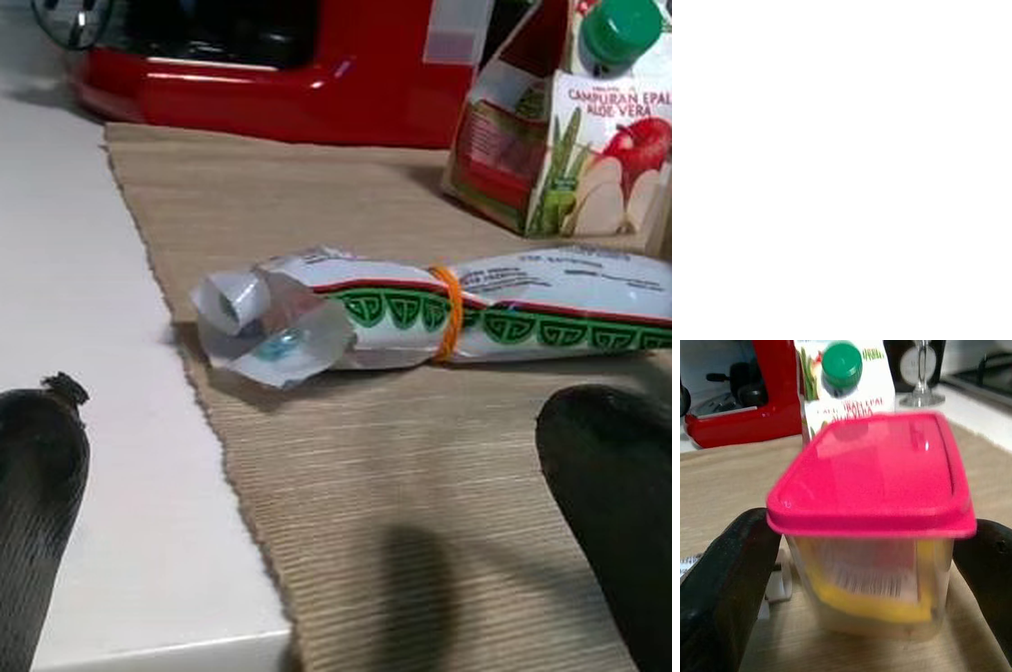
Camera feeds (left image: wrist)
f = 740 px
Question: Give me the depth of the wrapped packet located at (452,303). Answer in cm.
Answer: 19.5 cm

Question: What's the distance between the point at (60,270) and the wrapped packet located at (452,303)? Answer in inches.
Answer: 4.9 in

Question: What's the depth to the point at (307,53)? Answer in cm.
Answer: 44.2 cm

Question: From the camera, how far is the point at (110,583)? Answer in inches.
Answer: 4.7 in

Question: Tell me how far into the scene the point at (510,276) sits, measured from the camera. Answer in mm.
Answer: 201 mm

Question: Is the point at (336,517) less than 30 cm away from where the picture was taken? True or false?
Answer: true

